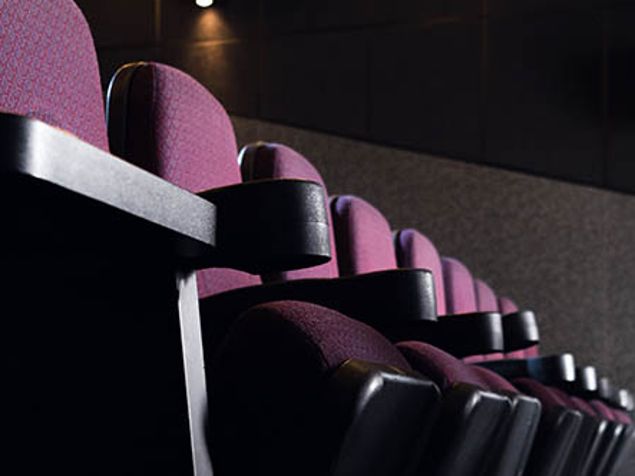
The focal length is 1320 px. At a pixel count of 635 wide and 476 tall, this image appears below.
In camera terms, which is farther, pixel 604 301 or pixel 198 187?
pixel 604 301

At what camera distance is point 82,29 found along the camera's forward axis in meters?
0.96

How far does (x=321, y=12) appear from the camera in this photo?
574 centimetres

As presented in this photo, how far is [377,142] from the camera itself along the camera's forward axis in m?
5.64

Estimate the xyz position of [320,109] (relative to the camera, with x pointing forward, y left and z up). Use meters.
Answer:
(5.70, -0.01, 0.55)

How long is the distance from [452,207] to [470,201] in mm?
79

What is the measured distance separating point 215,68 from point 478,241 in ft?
4.46

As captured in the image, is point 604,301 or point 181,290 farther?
point 604,301

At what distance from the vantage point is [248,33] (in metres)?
5.79

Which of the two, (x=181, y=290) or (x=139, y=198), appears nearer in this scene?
(x=139, y=198)

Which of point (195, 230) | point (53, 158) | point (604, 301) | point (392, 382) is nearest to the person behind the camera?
point (53, 158)

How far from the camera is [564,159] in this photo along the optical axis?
5507 millimetres

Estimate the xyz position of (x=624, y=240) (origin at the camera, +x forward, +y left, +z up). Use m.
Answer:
(5.48, -1.23, -0.01)

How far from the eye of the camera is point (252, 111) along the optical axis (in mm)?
5738

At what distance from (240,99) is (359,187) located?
0.65m

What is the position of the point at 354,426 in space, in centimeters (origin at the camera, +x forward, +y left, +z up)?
(98, -3, -14)

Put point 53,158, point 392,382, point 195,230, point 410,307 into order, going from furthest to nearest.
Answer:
point 410,307 > point 392,382 > point 195,230 > point 53,158

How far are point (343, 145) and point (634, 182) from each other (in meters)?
1.19

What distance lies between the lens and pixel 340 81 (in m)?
5.69

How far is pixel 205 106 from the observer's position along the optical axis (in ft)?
4.13

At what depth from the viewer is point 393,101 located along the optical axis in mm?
5638

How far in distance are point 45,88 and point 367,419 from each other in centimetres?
35

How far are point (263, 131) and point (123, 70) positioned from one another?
4.58m
